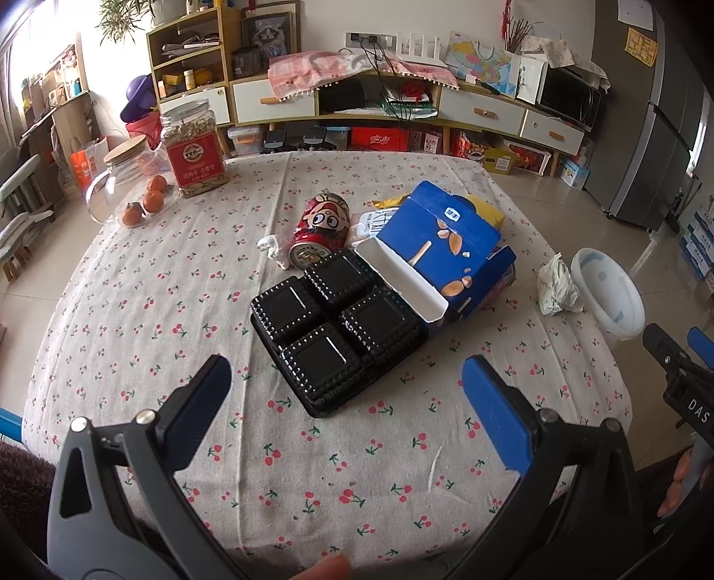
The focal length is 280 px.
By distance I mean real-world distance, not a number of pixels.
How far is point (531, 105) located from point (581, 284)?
1285 mm

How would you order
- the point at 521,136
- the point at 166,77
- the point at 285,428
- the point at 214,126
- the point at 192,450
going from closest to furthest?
the point at 192,450 < the point at 285,428 < the point at 214,126 < the point at 166,77 < the point at 521,136

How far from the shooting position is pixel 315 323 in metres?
0.212

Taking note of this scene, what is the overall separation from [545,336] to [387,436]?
0.199m

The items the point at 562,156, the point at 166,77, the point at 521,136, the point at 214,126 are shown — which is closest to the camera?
the point at 214,126

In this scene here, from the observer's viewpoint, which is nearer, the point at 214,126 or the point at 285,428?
the point at 285,428

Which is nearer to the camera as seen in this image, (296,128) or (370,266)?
(370,266)

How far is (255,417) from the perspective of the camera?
0.188 m

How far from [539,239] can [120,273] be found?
0.623m

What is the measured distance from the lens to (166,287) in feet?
0.888

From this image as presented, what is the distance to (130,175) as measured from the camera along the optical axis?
316 mm

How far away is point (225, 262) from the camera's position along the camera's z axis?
0.296 m

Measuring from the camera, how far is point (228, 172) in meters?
0.442

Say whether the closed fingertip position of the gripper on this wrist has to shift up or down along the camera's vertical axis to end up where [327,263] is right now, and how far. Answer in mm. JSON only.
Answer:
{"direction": "up", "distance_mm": 49}

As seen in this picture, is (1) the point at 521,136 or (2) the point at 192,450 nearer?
(2) the point at 192,450

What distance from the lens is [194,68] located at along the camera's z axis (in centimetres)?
89.4

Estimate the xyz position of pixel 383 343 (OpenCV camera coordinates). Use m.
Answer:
(0.027, 0.045, 0.194)

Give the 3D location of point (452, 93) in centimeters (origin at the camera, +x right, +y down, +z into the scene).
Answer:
(48.3, -85.0, 96.0)

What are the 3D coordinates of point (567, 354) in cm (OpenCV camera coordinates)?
(24.0, 8.0, 21.6)

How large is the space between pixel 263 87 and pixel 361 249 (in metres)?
1.130

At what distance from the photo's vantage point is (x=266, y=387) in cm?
20.6

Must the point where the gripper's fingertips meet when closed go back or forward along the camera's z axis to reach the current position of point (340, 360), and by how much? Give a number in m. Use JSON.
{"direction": "forward", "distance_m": 0.059}

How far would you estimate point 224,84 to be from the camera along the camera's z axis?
89.6cm

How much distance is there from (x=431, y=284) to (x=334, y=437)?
14.1 cm

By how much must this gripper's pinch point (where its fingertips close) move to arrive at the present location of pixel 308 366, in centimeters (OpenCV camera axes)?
(-2.6, 2.6, 5.7)

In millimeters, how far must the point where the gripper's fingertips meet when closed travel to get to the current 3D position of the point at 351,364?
62

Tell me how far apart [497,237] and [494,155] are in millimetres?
1262
